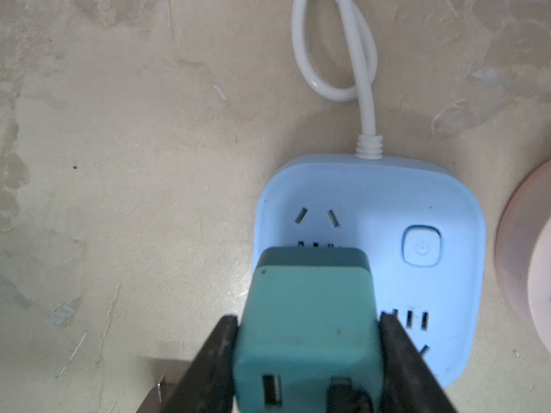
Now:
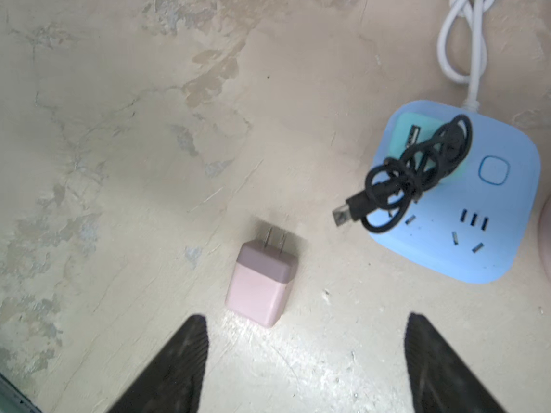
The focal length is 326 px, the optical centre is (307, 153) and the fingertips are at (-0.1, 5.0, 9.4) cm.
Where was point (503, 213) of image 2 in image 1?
[446, 299]
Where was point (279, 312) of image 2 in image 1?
out of view
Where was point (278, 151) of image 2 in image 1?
[136, 266]
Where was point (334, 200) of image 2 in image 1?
[233, 306]
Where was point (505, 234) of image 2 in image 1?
[453, 323]
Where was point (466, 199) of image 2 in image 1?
[394, 296]
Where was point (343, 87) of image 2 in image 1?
[186, 150]
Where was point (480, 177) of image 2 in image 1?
[405, 262]
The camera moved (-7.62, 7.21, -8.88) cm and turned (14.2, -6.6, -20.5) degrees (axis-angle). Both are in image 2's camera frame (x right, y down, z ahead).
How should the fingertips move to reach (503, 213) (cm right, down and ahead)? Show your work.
Match in image 1: (446, 299)
Lens distortion: small
Corrected for the turn = (446, 299) rotated by (-14.2, 6.6, 20.5) degrees = (431, 482)
Shift in y = 482 - 213 = 269 px
Pixels from centre = 482 - 153 = 329 px
Depth = (focal length · move down - pixels from centre · move ahead) / shift = (326 · 7.21 - 329 · (-8.88)) / 269 = (2350.46 - (-2921.52)) / 269 = 5271.98 / 269 = 19.6 cm
Right of the camera ≈ 11.9 cm
Down from the camera ≈ 3.4 cm
From the fingertips = (right, down, depth) - fingertips = (11.9, 3.4, 19.6) - (-0.1, 5.0, 9.4) = (12.0, -1.6, 10.2) cm
Is that point where the fingertips would close? no
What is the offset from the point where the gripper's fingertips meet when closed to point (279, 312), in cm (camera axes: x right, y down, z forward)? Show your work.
Match in image 1: out of view, so can't triangulate
Estimated depth ≈ 23.7 cm
Right of the camera ≈ -2.0 cm
Down from the camera ≈ 10.8 cm
From the fingertips = (right, down, depth) - fingertips = (-2.0, 10.8, 23.7) - (-0.1, 5.0, 9.4) = (-1.9, 5.8, 14.3) cm
Is that point where the fingertips would close? no
